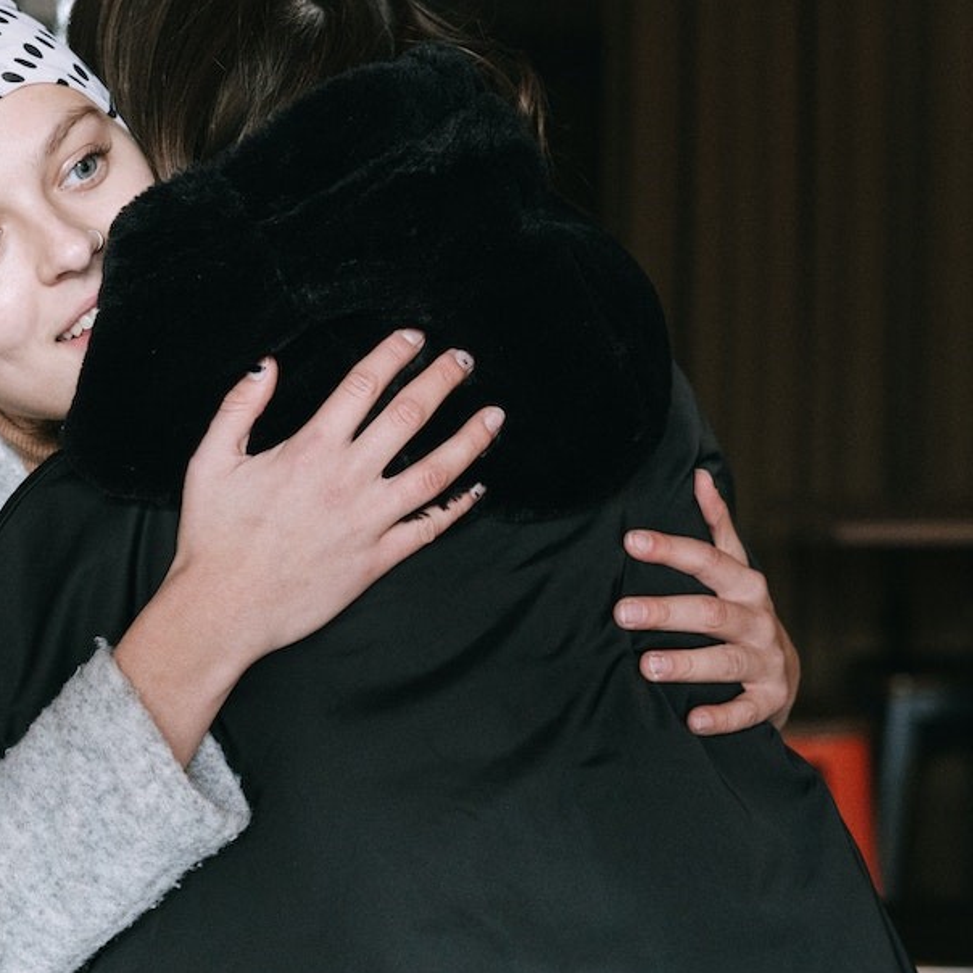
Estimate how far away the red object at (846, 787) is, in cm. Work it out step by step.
Edges: (786, 729), (883, 887)
True size ~ 25.3 cm
Size in pixels = sqrt((883 - 786)**2 + (887 - 729)**2) = 185 px
Focal length ~ 1670 px
Depth = focal length * true size / size in pixels = 1670 * 25.3 / 185 = 228.4 cm
